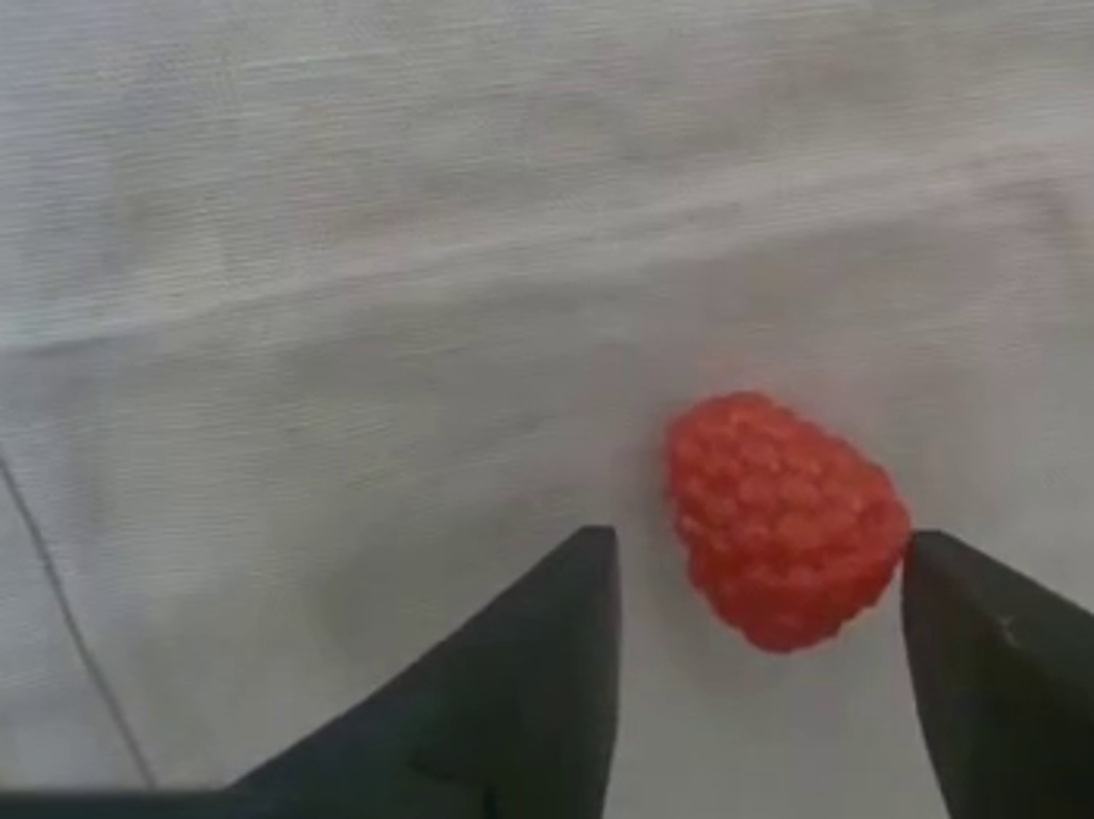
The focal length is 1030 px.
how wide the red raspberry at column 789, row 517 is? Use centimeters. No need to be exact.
2 cm, roughly.
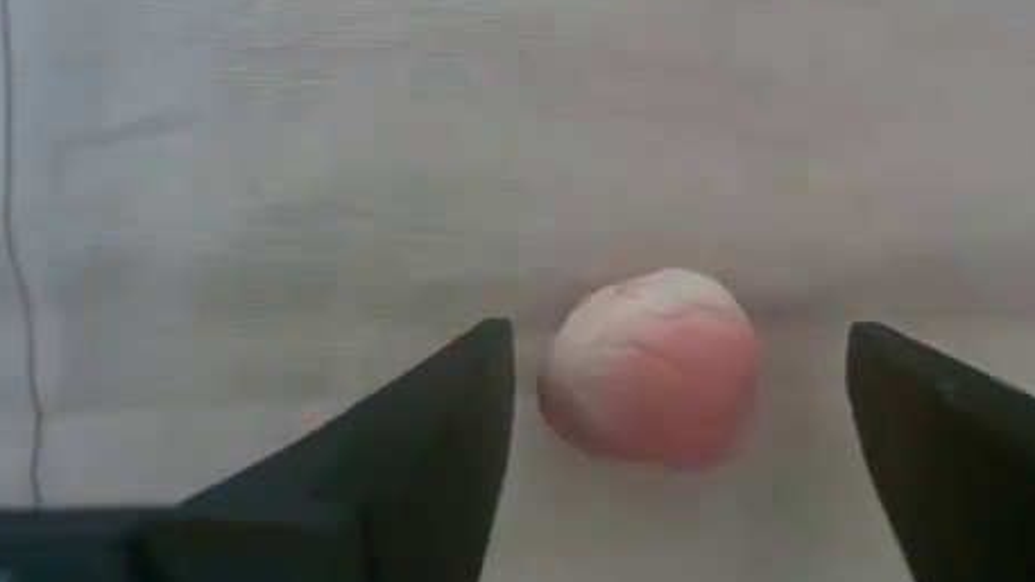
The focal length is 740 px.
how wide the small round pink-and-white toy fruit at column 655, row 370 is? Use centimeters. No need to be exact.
3 cm, roughly.
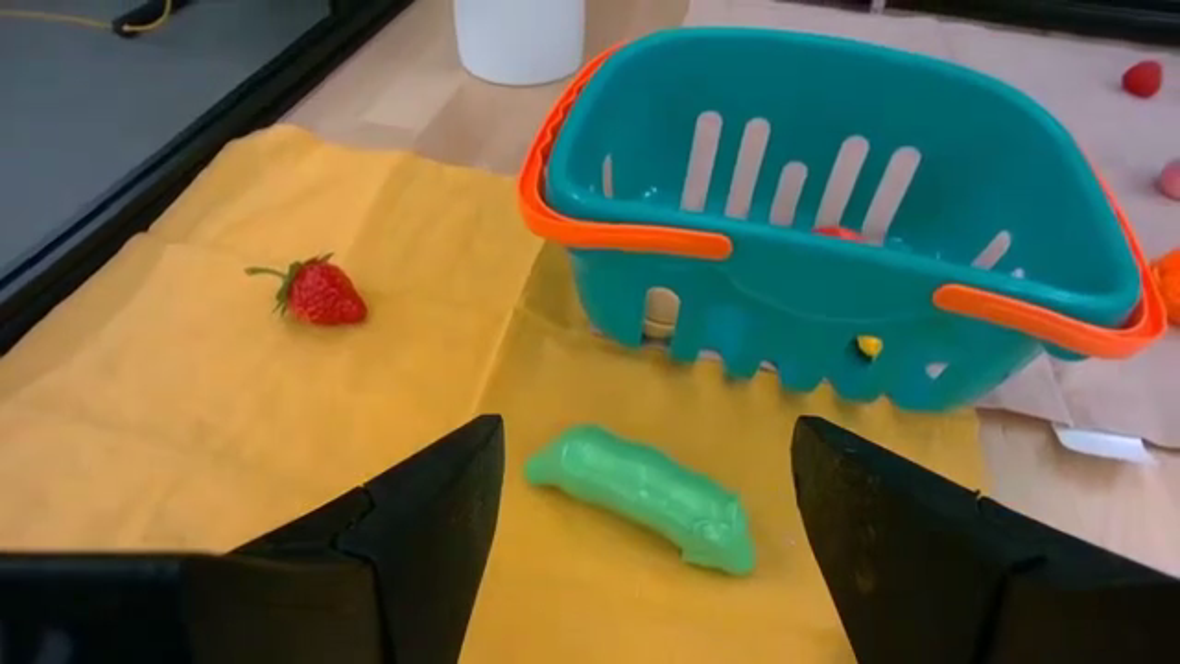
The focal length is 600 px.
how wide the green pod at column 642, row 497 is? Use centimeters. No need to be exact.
3 cm, roughly.
